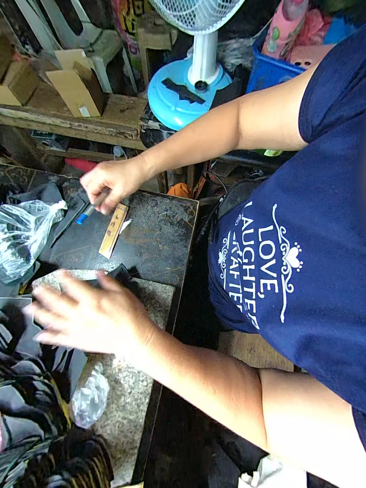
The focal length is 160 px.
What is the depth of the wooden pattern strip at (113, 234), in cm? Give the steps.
Endpoints: (123, 204), (103, 256)
Actual size ≈ 11.6 cm
Size in pixels = √((123 - 103)² + (256 - 204)²) = 56 px
Depth = focal length · actual size / size in pixels = 160 · 11.6 / 56 = 33.1 cm
